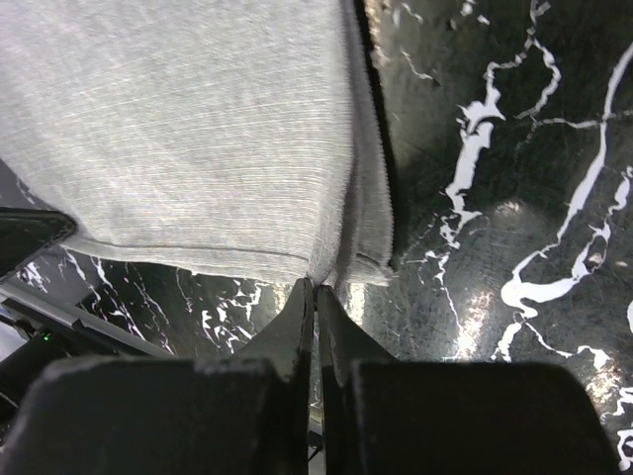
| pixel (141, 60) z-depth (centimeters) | 16.2 |
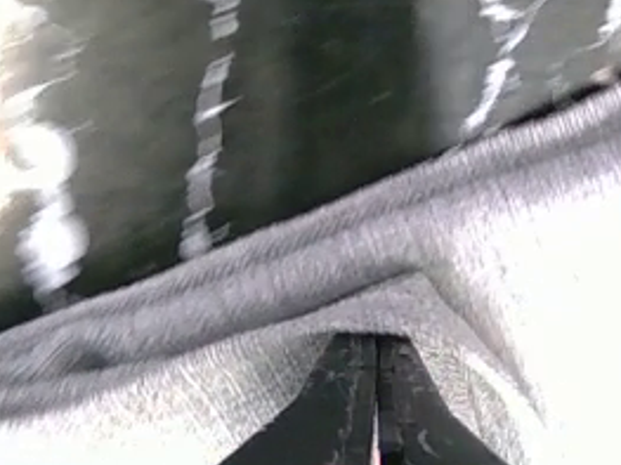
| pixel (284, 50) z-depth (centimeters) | 14.1 |
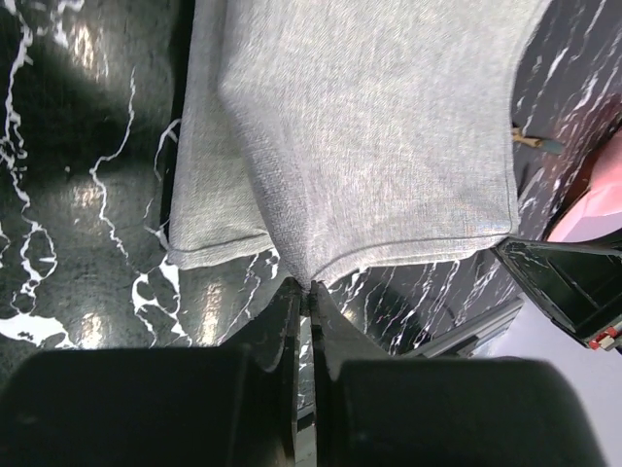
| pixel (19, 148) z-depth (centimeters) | 12.8 |
